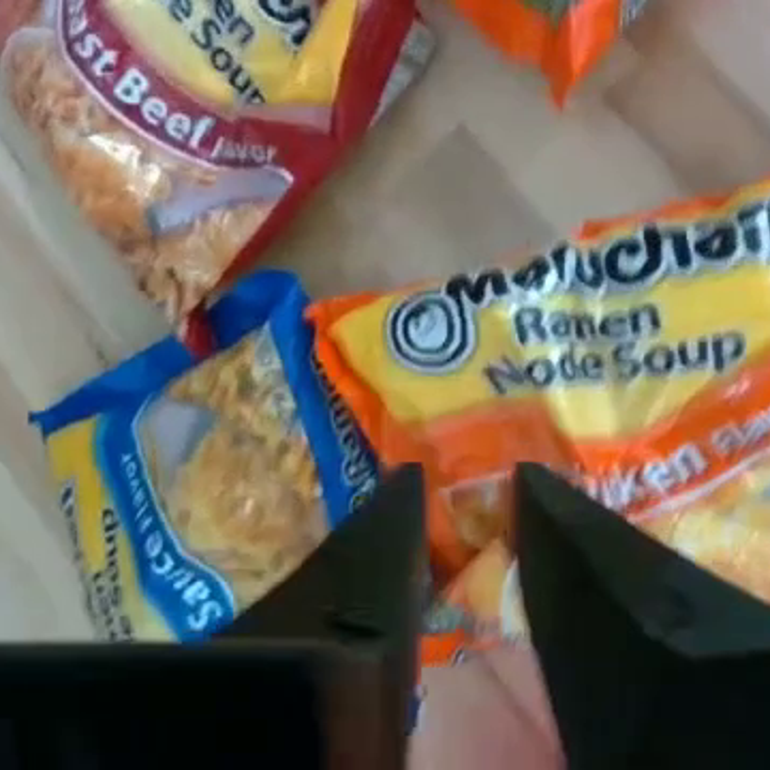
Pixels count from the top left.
How far apart are the fingertips and the red-and-yellow Maruchan packet near (700, 360)? I need it in mm. Number only. Answer: 68
